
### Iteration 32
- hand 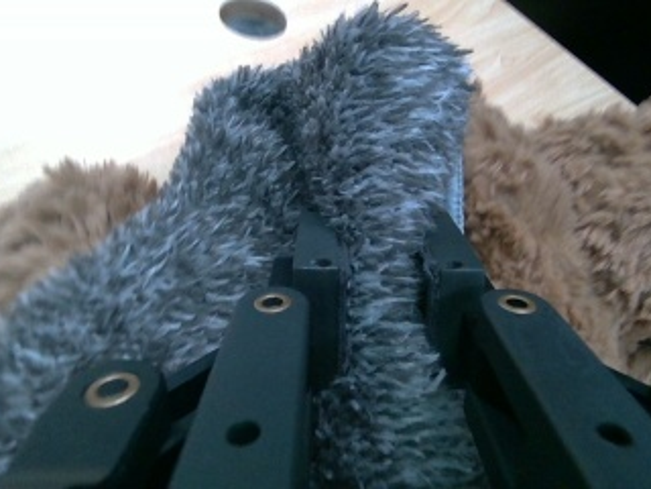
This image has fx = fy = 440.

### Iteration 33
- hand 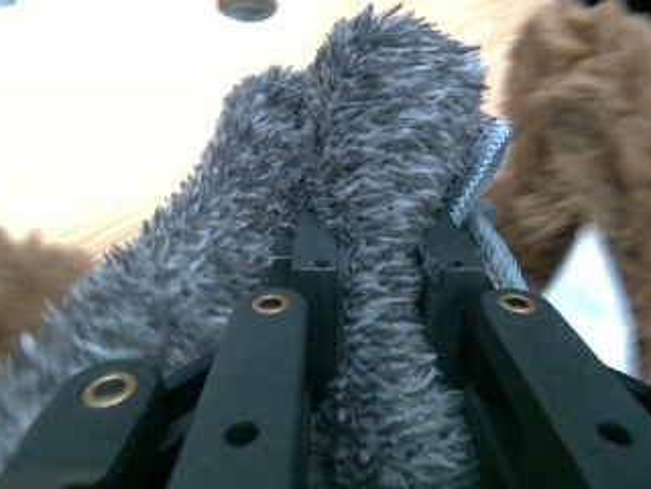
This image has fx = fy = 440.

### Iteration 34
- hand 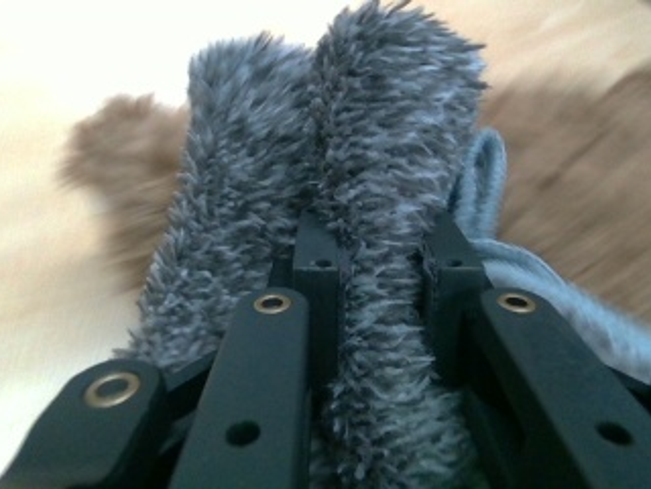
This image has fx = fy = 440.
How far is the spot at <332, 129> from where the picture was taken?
Approx. 9.8 centimeters
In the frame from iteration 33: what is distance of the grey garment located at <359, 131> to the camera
Approx. 9.6 centimeters
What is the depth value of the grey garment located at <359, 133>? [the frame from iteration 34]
Approx. 9.6 centimeters
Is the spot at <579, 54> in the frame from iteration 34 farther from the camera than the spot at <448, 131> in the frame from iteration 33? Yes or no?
Yes
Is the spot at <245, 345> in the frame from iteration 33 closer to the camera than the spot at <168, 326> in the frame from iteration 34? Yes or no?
Yes
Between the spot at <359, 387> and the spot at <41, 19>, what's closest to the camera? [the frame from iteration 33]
The spot at <359, 387>
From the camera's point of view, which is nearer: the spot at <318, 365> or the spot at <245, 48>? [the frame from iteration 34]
The spot at <318, 365>
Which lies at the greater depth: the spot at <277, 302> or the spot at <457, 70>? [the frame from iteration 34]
The spot at <457, 70>
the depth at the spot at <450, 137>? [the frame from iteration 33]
Approx. 9.9 centimeters
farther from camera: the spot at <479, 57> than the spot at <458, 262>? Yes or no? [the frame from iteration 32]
Yes
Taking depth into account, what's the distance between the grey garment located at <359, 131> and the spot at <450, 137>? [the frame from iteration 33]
Approx. 2.1 centimeters
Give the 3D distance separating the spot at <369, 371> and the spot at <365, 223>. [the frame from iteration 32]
Approx. 3.0 centimeters
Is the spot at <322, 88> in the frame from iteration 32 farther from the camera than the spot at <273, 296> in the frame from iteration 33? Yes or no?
Yes
